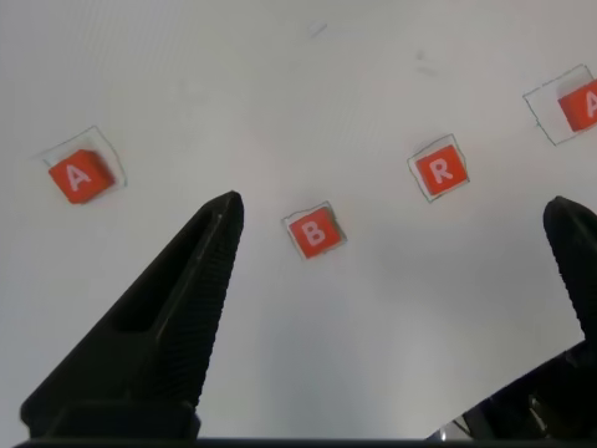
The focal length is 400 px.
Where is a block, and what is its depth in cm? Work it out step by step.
Pixel: (81, 174)
Edges: (68, 155), (95, 195)
Size in the image = √((95 − 68)² + (195 − 155)²) = 48 px
Actual size ≈ 3.3 cm
Depth = focal length × actual size / size in the image = 400 × 3.3 / 48 = 27.5 cm
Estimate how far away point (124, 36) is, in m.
0.30
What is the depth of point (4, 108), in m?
0.30
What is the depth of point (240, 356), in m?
0.32
